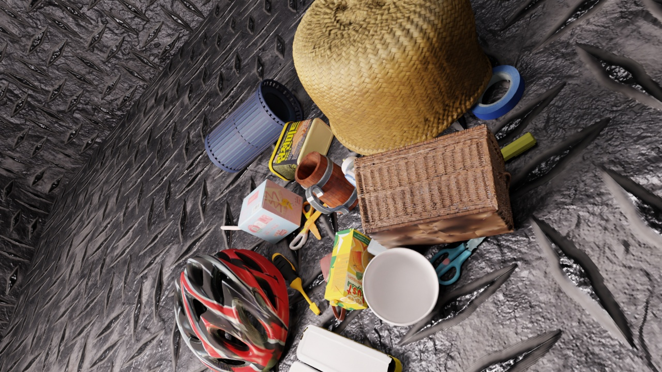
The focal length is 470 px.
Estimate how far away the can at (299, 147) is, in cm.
105.4
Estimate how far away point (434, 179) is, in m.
0.589
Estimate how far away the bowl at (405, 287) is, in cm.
66.5
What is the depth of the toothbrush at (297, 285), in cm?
87.9
